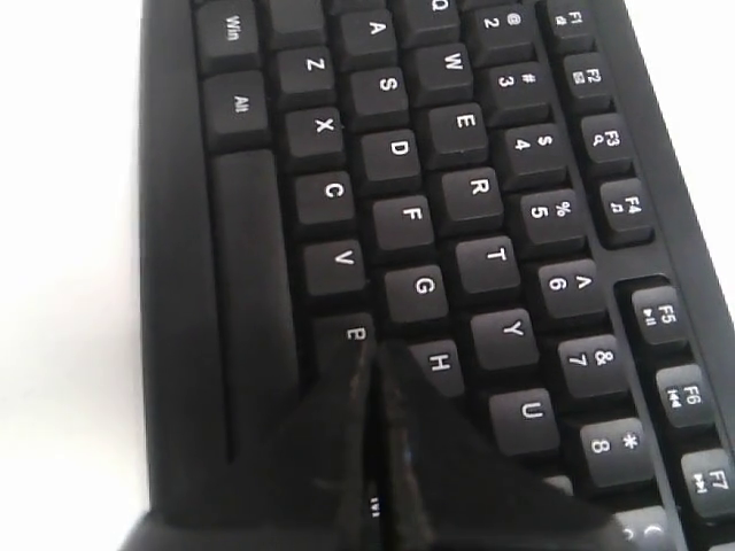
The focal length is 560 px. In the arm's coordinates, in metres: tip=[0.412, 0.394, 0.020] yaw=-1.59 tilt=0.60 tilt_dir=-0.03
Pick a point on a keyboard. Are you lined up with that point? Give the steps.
Keyboard: at (445, 177)
Going straight down, the gripper lands at: (371, 409)
Gap right in the picture ≈ 0.019 m
Gap up in the picture ≈ 0.058 m
Picture right, in the arm's axes = (cos(yaw), sin(yaw)) = (cos(-1.59), sin(-1.59)) = (-0.019, -1.000)
Picture up, in the arm's axes = (-sin(yaw), cos(yaw)) = (1.000, -0.019)
Move = gap right × picture right + gap up × picture up = 0.019 × (-0.019, -1.000) + 0.058 × (1.000, -0.019) = (0.058, -0.020) m
Goal = tip + move = (0.412, 0.394) + (0.058, -0.020) = (0.470, 0.374) m
Length of the move = √(0.058² + (-0.020)²) = 0.061 m
Lined up (within 0.02 m)? 0.061 ≥ 0.02, so no
